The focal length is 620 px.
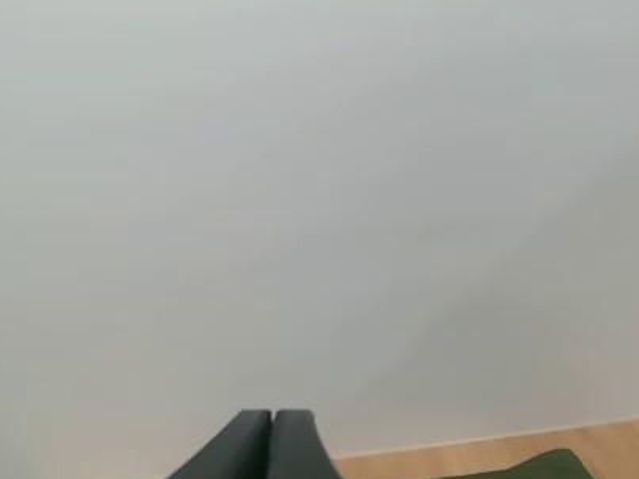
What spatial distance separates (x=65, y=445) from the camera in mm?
593

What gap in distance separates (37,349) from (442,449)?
1.277 feet

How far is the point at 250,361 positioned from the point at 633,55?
0.405 m

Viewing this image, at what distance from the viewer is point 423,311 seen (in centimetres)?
53.8

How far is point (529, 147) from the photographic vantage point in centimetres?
49.1

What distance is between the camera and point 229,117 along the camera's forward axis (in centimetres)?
48.7

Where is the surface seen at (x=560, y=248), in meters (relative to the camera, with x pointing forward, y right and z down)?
(0.517, 0.206, 0.008)

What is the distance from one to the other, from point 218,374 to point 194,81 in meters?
0.260

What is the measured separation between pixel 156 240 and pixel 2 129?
5.70 inches

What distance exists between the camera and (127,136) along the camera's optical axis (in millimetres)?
493

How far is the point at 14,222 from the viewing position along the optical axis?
1.706 ft

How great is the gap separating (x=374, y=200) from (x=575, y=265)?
0.184 m

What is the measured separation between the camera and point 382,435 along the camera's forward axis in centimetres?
58.0

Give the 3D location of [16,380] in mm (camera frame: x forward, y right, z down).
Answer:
(571, -283, 133)

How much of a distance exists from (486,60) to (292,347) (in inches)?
11.44

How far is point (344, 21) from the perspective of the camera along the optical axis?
0.462 meters

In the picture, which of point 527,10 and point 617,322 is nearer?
point 527,10

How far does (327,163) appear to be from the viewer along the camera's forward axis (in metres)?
0.499

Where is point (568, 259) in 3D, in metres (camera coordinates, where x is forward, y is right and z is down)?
(0.519, 0.215, 0.017)

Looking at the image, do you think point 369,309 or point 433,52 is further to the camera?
point 369,309
